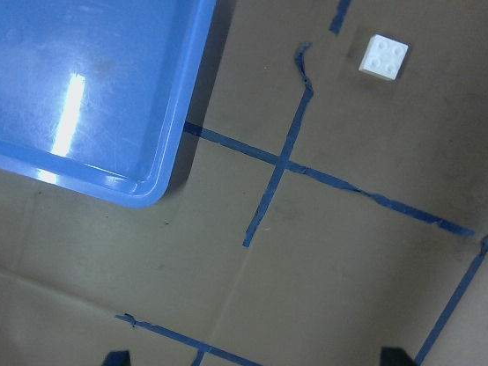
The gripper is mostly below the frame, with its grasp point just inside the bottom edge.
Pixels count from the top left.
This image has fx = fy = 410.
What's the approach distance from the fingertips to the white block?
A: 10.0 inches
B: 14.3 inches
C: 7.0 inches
A
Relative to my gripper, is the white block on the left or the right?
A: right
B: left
A
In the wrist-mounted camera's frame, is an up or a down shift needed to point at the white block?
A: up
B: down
A
